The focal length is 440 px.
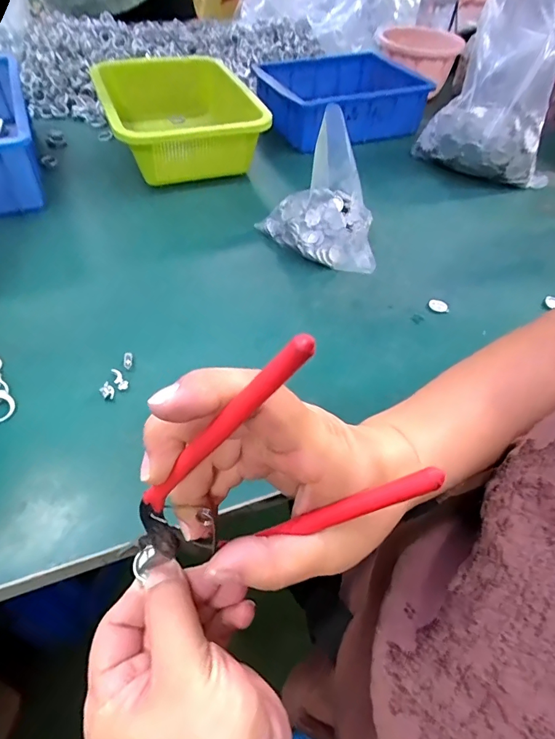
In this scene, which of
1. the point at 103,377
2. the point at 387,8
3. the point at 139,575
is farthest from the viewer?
the point at 387,8

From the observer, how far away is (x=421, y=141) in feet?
2.08

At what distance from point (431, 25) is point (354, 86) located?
247 millimetres

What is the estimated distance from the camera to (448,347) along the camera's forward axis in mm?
412

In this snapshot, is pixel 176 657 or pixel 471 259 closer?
pixel 176 657

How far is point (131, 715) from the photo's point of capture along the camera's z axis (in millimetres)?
178

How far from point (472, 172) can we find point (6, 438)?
2.104 feet

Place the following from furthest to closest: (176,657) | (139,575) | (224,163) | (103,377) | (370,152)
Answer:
(370,152)
(224,163)
(103,377)
(139,575)
(176,657)

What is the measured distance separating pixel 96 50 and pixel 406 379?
69.5cm

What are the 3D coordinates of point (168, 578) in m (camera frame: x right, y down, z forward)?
(-0.052, 0.100, 0.211)

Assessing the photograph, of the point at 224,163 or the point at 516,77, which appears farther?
the point at 516,77

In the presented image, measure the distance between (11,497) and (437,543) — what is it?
10.85 inches

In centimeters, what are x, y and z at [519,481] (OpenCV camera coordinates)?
(11.5, 5.3, 21.0)

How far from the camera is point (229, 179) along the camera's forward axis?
0.58m

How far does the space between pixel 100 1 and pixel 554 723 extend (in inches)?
51.04

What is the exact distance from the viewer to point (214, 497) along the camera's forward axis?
0.21 metres

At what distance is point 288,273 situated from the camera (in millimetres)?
469

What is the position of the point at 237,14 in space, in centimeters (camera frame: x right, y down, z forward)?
(-8.4, -75.3, 93.7)

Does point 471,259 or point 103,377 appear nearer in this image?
point 103,377

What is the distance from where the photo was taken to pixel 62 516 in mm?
295

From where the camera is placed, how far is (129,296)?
0.43 m

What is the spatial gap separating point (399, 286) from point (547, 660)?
366 mm

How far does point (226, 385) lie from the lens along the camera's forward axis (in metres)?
0.15
